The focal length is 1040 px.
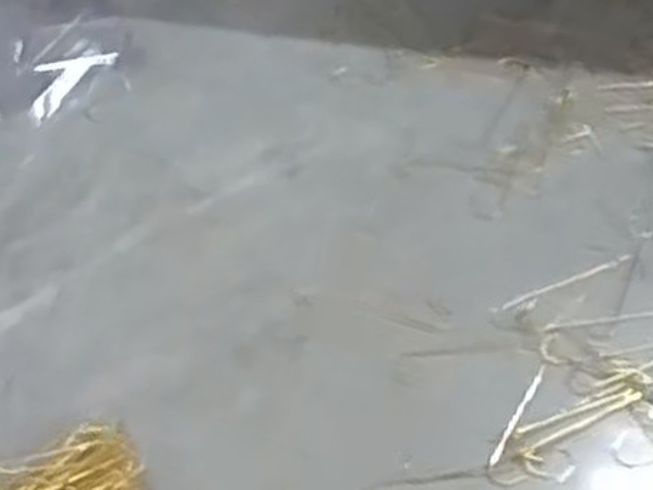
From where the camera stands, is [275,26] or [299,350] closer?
[299,350]

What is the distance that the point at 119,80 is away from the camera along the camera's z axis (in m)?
0.503

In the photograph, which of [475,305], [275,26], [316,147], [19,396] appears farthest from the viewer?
[275,26]

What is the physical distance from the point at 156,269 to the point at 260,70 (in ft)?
0.424

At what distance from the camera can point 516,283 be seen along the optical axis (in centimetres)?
45.4

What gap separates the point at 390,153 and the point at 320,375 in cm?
12.6

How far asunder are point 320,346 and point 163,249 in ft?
0.271

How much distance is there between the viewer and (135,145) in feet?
1.586

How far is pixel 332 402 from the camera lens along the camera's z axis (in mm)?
413

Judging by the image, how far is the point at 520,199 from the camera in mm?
479

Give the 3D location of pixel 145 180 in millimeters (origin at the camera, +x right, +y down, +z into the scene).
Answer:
(-83, -30, 472)

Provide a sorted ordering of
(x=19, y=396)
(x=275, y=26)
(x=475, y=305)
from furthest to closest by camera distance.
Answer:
(x=275, y=26), (x=475, y=305), (x=19, y=396)

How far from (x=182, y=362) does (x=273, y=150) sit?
12.6 cm

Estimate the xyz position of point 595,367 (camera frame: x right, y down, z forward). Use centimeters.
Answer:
(10.6, 4.9, 43.1)

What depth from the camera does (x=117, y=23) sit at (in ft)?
1.689

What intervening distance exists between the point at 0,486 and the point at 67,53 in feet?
0.757

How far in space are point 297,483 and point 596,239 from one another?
0.176 meters

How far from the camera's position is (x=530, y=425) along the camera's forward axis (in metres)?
0.413

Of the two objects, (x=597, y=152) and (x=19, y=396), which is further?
(x=597, y=152)

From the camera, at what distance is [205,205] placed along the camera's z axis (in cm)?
47.0

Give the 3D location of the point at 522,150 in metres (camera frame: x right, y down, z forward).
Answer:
(0.089, -0.043, 0.499)

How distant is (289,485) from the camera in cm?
38.8

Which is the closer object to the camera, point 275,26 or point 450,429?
point 450,429
